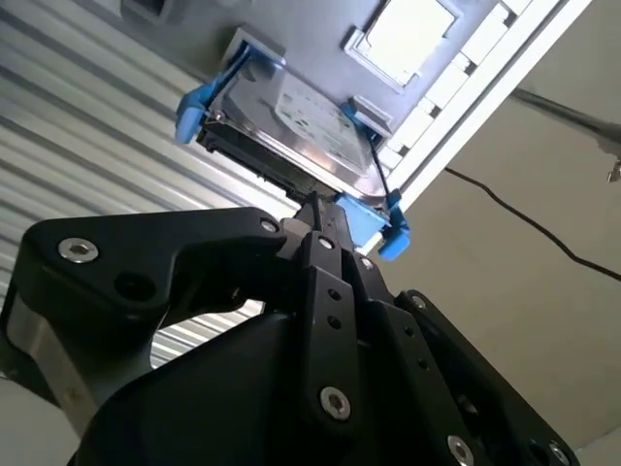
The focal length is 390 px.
Question: How far is the surface at (547, 408) beyond the surface at (586, 74) as seen from the camera?
Answer: 897 millimetres

Question: How far away from the viewer does the surface at (496, 402) sit?
Answer: 87 millimetres

Question: closest to cam between the surface at (441, 236) and the surface at (210, 189)?
Answer: The surface at (210, 189)

Question: what is distance of the surface at (480, 29) to the camera
Answer: 279 millimetres

Question: Depth of the surface at (467, 208) from the viewer?
Answer: 1266 millimetres

Question: In three-dimensional space, how far apart are the surface at (441, 236) and the surface at (480, 29)?
Answer: 1110 millimetres

